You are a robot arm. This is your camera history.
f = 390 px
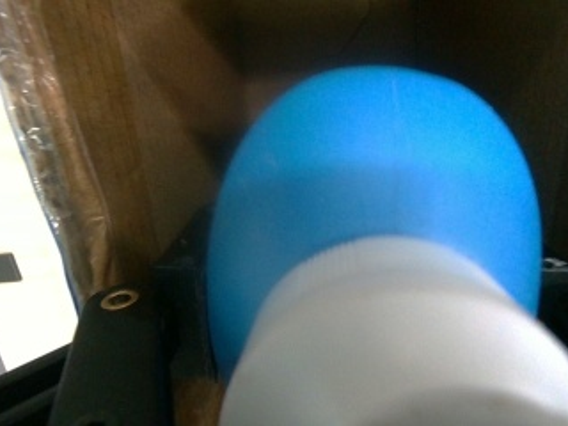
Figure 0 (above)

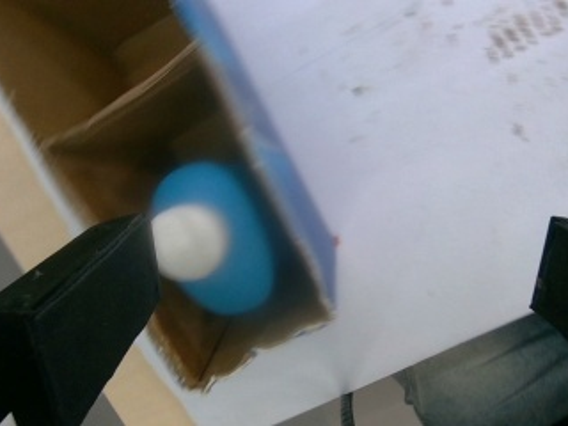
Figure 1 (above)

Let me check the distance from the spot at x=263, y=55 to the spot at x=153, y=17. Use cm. 9.7 cm
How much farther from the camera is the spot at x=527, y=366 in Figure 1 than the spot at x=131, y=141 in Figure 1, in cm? 20.3 cm
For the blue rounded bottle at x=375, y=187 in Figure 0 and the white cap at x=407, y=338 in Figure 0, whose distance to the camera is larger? the blue rounded bottle
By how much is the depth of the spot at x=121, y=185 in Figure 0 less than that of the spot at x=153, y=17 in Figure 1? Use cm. 26.0 cm
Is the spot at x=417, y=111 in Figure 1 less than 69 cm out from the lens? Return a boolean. true
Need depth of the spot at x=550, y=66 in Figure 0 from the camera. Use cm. 8.7 cm
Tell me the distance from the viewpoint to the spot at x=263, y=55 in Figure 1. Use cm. 33.7 cm
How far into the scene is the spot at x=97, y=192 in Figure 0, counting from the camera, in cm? 6.6 cm
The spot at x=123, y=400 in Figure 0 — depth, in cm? 6.4 cm
